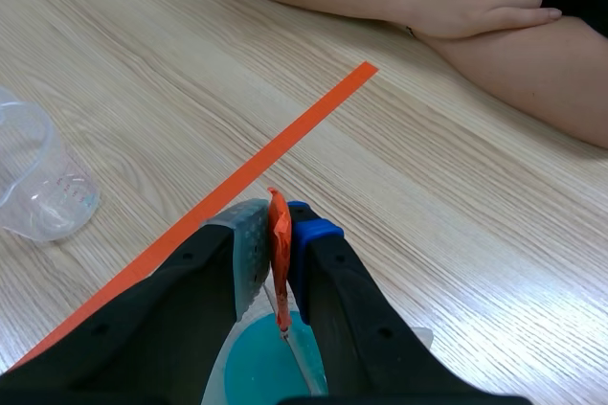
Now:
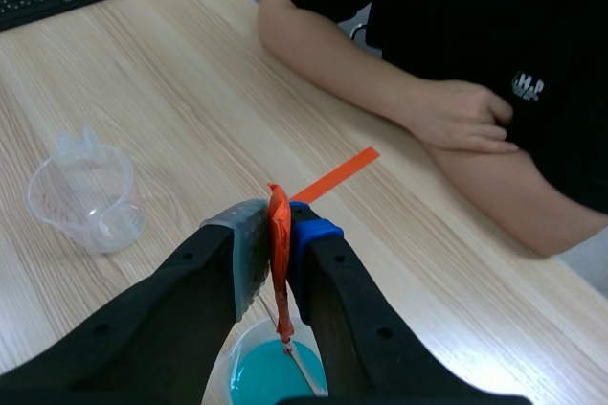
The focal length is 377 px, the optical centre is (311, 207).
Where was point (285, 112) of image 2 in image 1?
[256, 42]
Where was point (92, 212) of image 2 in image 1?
[35, 196]
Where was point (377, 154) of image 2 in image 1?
[376, 69]
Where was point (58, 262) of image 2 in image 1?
[2, 262]
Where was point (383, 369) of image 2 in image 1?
on the gripper
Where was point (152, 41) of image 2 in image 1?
out of view
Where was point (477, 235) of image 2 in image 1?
[521, 142]
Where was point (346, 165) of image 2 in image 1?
[338, 88]
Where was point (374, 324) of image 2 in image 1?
on the gripper
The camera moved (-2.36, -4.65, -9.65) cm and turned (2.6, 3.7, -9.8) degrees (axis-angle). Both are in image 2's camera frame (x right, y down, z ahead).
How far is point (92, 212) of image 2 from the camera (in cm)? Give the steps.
In image 1: (35, 196)
Lens distortion: small
Without the rotation = (35, 196) rotated by (-2.6, -3.7, 9.8) degrees = (2, 162)
Disparity in x = 2 − 92 = -90 px
Pixels from centre = 2 − 311 = -309 px
Depth = (focal length × move right − pixels from centre × move ahead) ÷ disparity = (377 × (-2.36) − (-309) × (-9.65)) ÷ (-90) = (-889.72 − 2981.85) ÷ (-90) = -3871.57 ÷ (-90) = 43.0 cm
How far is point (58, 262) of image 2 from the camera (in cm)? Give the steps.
In image 1: (2, 262)
Lens distortion: small
Without the rotation = (2, 262) rotated by (-2.6, -3.7, 9.8) degrees = (-49, 224)
Disparity in x = -49 − 58 = -107 px
Pixels from centre = -49 − 311 = -360 px
Depth = (focal length × move right − pixels from centre × move ahead) ÷ disparity = (377 × (-2.36) − (-360) × (-9.65)) ÷ (-107) = (-889.72 − 3474) ÷ (-107) = -4363.72 ÷ (-107) = 40.8 cm
